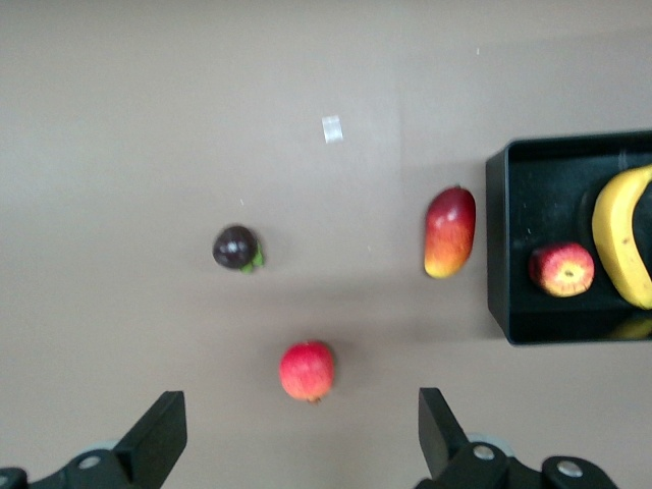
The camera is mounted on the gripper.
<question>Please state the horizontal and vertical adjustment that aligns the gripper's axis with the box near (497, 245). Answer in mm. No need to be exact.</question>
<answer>right by 221 millimeters, up by 38 millimeters</answer>
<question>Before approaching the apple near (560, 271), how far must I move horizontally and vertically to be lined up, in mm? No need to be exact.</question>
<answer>right by 300 millimeters, up by 5 millimeters</answer>
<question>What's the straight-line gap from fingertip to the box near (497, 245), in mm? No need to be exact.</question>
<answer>403 millimeters</answer>
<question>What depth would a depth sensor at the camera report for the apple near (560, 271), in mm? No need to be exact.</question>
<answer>492 millimeters</answer>
